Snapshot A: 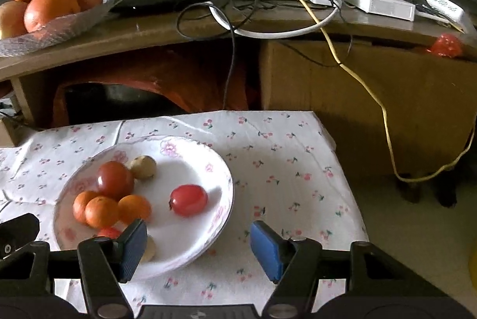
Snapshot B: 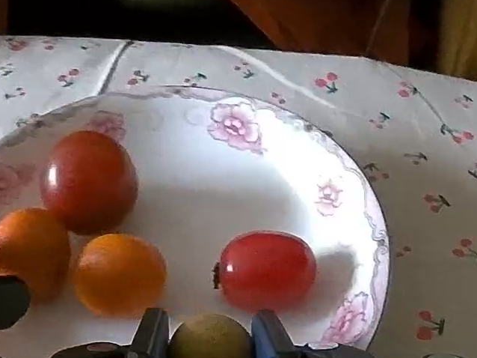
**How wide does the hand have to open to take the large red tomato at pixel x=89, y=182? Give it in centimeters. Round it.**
4 centimetres

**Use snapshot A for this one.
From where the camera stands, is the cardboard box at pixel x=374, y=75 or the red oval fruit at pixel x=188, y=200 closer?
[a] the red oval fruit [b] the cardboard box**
[a] the red oval fruit

